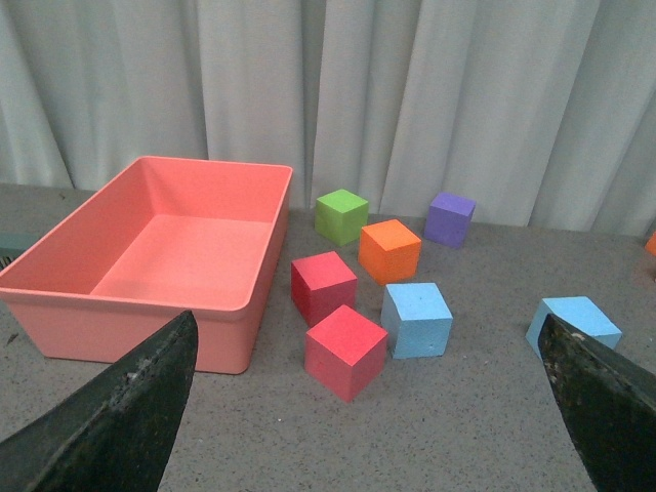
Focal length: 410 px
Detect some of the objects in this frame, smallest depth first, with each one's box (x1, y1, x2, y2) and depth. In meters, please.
1. red cube: [305, 305, 387, 403], 0.388 m
2. light blue cube: [381, 283, 453, 359], 0.430 m
3. light blue cube: [526, 296, 622, 359], 0.449 m
4. red cube: [291, 251, 358, 327], 0.469 m
5. orange cube: [359, 219, 421, 285], 0.535 m
6. green cube: [315, 189, 369, 246], 0.614 m
7. purple cube: [424, 192, 476, 248], 0.635 m
8. pink plastic bin: [0, 157, 292, 374], 0.636 m

